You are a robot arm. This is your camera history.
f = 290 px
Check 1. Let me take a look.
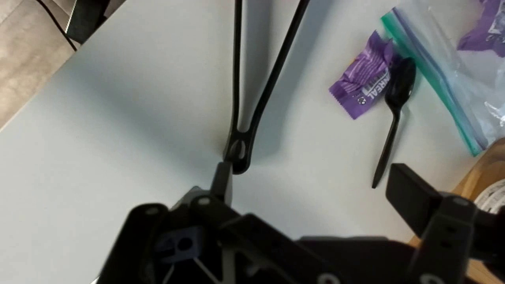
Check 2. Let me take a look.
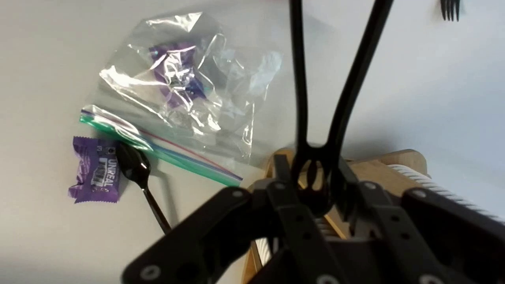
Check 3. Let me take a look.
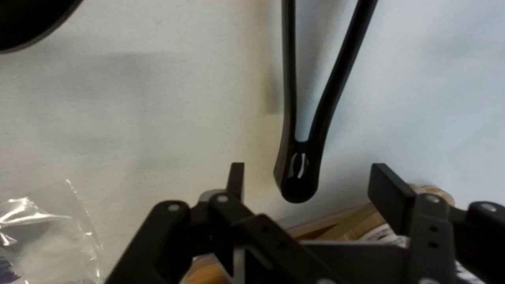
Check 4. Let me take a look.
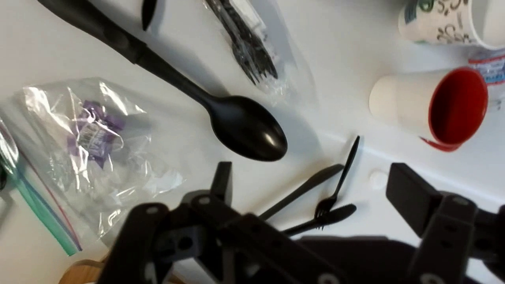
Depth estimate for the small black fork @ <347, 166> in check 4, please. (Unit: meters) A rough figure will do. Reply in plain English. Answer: Looking through the camera, the small black fork @ <347, 166> in check 4 is about 0.42 meters away.
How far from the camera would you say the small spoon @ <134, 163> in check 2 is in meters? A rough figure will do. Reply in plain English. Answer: From the look of it, the small spoon @ <134, 163> in check 2 is 0.30 meters from the camera.
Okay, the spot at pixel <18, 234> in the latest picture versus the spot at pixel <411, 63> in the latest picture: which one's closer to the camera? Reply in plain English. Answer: Between the spot at pixel <18, 234> in the latest picture and the spot at pixel <411, 63> in the latest picture, the one closer to the camera is the spot at pixel <18, 234> in the latest picture.
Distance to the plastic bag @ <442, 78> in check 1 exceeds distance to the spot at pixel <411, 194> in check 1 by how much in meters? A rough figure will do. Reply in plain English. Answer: Behind the spot at pixel <411, 194> in check 1, at a greater camera distance, sits the plastic bag @ <442, 78> in check 1, by 0.14 meters.
